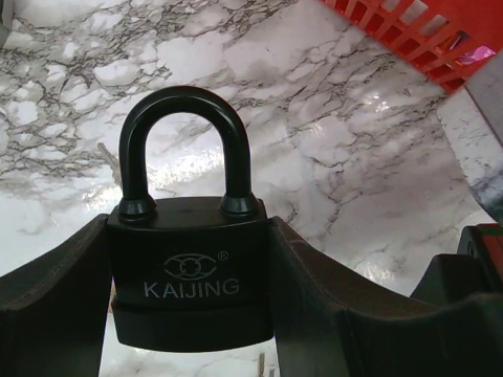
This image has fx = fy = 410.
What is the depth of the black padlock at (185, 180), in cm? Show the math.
Real size ~ 8.5 cm
Endpoints: (182, 87), (192, 351)
Size in pixels = sqrt((192 - 182)**2 + (351 - 87)**2) = 264 px
Distance = focal length * real size / size in pixels = 410 * 8.5 / 264 = 13.2 cm
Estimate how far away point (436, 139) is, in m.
0.328
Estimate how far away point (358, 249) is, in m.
0.334
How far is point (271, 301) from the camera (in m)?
0.131
